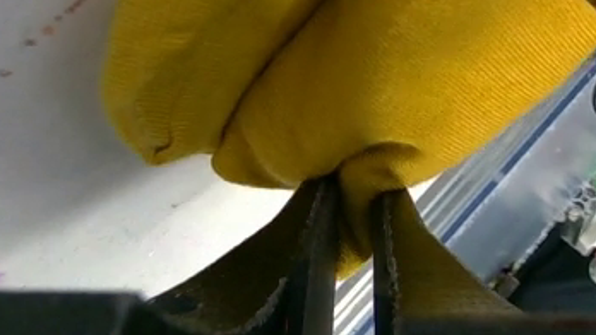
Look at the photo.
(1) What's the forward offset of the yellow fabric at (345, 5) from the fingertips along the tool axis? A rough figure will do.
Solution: 1 cm
